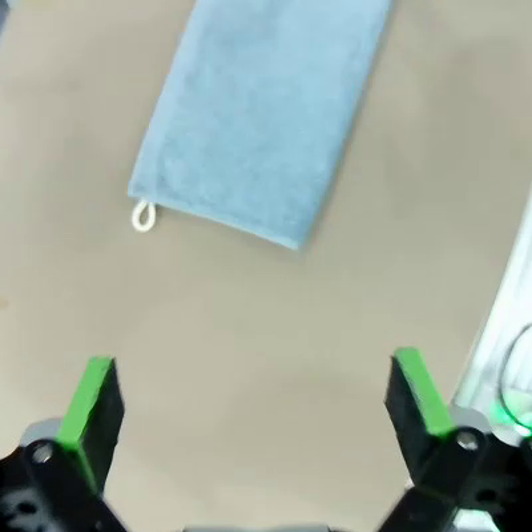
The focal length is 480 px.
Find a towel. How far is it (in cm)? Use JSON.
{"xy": [269, 79], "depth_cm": 45.3}
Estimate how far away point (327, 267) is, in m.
0.466
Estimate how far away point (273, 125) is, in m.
0.456
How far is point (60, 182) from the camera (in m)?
0.462
